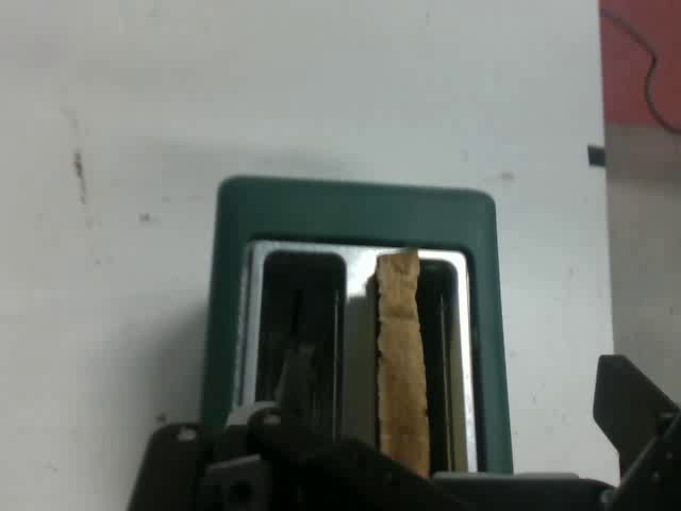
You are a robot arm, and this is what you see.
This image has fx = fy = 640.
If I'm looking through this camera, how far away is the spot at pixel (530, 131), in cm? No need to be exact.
Maybe 49 centimeters.
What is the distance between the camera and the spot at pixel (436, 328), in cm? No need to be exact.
The camera is 28 centimeters from the spot at pixel (436, 328).
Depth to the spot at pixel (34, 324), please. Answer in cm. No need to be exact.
41 centimeters from the camera.
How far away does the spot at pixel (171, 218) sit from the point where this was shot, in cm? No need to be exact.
It's 44 centimeters away.
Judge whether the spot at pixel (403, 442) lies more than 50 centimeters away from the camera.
Nope
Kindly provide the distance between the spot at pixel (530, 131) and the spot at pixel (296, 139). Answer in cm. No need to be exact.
Looks like 18 centimeters.
